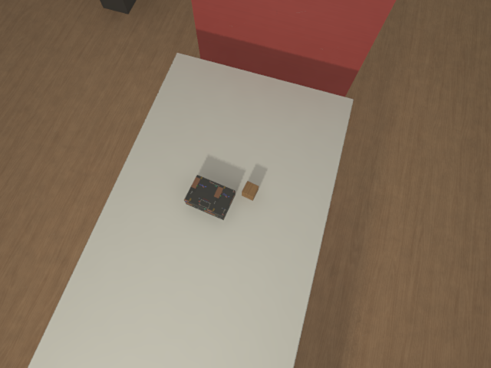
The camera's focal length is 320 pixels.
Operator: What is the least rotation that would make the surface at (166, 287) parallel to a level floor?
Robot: approximately 0 degrees
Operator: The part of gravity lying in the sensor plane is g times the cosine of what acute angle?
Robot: approximately 70 degrees
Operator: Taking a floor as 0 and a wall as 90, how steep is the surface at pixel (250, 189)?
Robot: approximately 1 degree
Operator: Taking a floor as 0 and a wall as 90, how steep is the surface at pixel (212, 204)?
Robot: approximately 0 degrees
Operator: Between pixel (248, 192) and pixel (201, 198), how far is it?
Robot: approximately 11 cm
